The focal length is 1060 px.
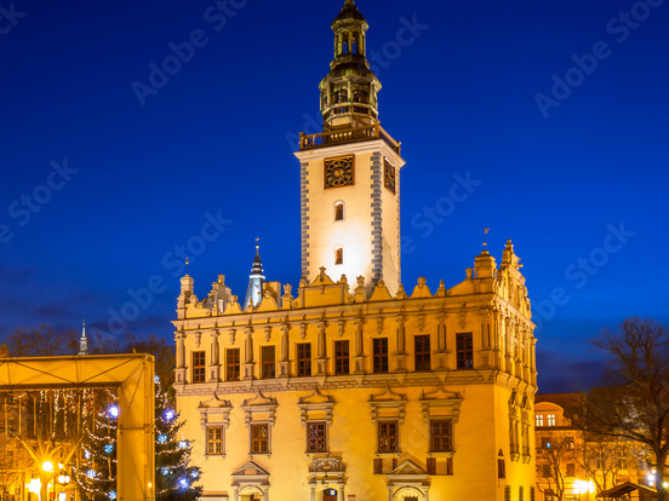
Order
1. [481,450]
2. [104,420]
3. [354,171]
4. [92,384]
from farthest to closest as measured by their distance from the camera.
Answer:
[354,171]
[481,450]
[104,420]
[92,384]

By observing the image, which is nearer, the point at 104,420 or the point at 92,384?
the point at 92,384

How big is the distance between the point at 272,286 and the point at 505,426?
16.0 meters

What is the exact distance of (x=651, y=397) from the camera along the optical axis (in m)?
63.1

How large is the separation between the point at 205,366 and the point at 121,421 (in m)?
43.6

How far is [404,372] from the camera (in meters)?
58.9

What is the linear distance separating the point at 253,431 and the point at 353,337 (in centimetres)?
809

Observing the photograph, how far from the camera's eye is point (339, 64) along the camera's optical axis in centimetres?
7262

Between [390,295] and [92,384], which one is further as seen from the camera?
[390,295]

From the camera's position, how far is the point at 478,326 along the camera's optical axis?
58.1m

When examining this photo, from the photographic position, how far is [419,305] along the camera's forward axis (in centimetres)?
5919

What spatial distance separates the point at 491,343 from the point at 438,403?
14.3 ft

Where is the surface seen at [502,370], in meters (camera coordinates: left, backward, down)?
(-9.11, -58.26, 6.58)

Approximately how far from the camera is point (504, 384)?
5920 cm

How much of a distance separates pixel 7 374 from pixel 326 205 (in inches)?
1906

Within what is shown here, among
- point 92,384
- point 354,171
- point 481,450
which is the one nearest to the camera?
point 92,384

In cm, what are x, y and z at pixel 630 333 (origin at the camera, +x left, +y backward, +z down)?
(-1749, -6384, 493)

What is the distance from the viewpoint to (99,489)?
130 feet

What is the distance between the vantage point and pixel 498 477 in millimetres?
56655

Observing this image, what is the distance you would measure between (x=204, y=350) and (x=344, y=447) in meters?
10.7

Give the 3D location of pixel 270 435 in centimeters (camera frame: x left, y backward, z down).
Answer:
(367, -6082, 1066)

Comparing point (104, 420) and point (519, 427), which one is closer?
point (104, 420)

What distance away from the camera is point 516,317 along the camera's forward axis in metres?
64.2
